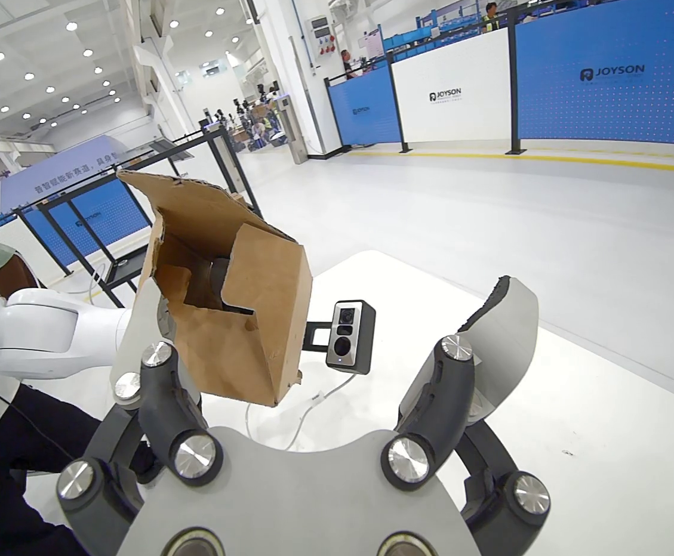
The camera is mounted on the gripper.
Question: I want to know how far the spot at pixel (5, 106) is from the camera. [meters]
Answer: It's 3.776 meters away.

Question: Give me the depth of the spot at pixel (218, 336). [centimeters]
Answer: It's roughly 13.9 centimeters from the lens.

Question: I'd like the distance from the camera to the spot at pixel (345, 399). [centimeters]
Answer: Somewhere near 45.6 centimeters.

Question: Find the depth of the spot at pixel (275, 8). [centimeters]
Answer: Somewhere near 316.1 centimeters.

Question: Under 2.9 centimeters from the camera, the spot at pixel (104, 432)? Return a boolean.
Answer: False

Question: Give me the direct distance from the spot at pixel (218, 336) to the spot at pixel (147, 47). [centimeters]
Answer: My estimate is 629.1 centimeters.

